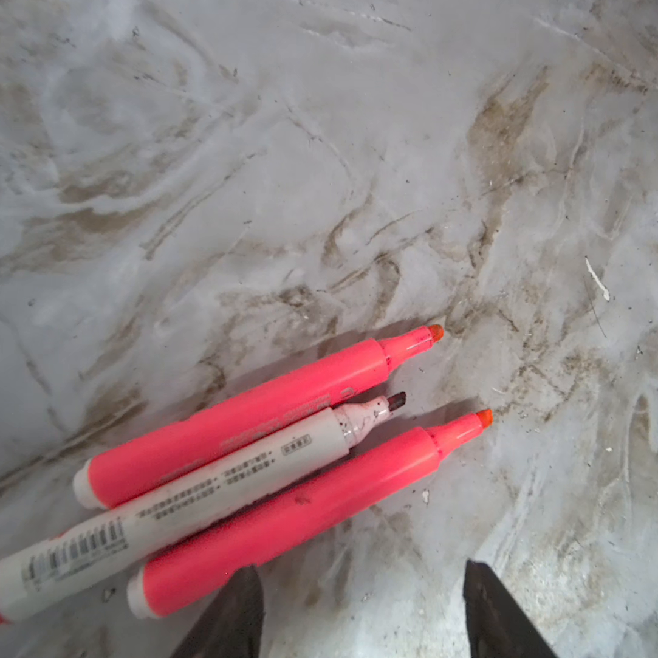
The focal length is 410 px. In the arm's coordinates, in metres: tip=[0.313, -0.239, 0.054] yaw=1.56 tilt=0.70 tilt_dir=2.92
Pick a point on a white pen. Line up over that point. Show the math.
White pen: at (182, 511)
Spot straight below the gripper: (339, 552)
Gap right in the picture ≈ -0.047 m
Gap up in the picture ≈ 0.014 m
Picture right, in the arm's axes = (cos(yaw), sin(yaw)) = (cos(1.56), sin(1.56)) = (0.011, 1.000)
Picture up, in the arm's axes = (-sin(yaw), cos(yaw)) = (-1.000, 0.011)
Move = gap right * picture right + gap up * picture up = -0.047 * (0.011, 1.000) + 0.014 * (-1.000, 0.011) = (-0.015, -0.047) m
New position = tip + move = (0.313, -0.239) + (-0.015, -0.047) = (0.298, -0.286) m
Distance to move = sqrt((-0.015)^2 + (-0.047)^2) = 0.049 m
Lined up to begin with (within 0.02 m)? 0.049 >= 0.02, so no
